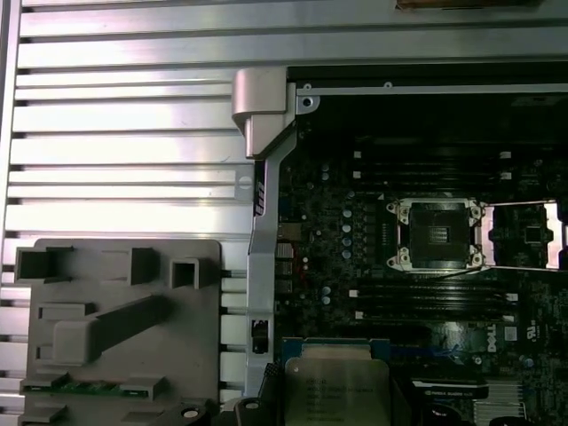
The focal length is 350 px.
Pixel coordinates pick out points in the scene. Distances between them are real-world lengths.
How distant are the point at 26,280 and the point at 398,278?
37.7 centimetres

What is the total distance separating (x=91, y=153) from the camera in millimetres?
400

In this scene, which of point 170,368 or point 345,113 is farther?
point 170,368

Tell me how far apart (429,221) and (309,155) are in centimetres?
13.5

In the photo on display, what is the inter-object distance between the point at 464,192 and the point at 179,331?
0.323 meters

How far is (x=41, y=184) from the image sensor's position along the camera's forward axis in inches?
15.94

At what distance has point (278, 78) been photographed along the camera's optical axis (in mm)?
219

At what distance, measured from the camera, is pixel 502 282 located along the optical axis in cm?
33.0

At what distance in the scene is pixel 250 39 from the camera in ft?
1.276

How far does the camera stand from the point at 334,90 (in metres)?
0.213

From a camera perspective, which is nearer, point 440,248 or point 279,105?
point 279,105

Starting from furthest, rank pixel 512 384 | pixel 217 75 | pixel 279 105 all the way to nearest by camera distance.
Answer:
pixel 217 75, pixel 512 384, pixel 279 105

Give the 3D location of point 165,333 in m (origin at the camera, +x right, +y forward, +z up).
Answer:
(-0.126, 0.372, -0.122)

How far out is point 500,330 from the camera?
0.328m

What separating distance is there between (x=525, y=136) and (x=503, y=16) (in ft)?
0.496

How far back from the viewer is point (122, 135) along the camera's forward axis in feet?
1.302

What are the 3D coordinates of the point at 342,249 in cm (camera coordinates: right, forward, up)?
(5.8, 35.2, -3.1)
